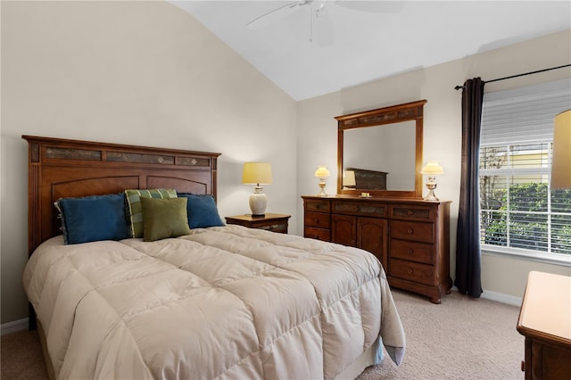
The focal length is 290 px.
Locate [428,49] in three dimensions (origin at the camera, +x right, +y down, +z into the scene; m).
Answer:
(1.55, -1.52, 3.17)

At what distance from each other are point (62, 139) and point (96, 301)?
1.98 metres

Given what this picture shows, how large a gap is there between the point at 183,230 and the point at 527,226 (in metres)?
3.27

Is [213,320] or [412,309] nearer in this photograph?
[213,320]

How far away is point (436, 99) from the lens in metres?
3.34

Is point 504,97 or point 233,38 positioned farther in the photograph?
point 233,38

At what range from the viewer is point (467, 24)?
9.16 feet

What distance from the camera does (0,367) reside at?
1897mm

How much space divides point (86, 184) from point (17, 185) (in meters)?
0.46

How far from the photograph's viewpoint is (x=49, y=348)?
4.24 ft

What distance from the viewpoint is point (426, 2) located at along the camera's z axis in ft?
8.78

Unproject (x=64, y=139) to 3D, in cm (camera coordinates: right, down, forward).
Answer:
(-191, -44, 252)

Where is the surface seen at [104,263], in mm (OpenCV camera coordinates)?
(-1021, 416, 1651)

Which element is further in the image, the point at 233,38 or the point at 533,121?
the point at 233,38

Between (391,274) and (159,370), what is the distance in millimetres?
2847

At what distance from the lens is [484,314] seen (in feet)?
8.68

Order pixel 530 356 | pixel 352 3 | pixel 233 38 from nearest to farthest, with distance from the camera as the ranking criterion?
pixel 530 356, pixel 352 3, pixel 233 38

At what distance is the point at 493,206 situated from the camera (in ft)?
10.1

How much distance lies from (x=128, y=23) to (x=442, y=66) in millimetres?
3390

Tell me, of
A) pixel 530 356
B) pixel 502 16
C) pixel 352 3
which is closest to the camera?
pixel 530 356

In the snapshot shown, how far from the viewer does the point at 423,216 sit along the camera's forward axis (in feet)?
9.73

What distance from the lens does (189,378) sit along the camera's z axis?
2.89ft

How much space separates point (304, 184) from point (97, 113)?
9.58ft
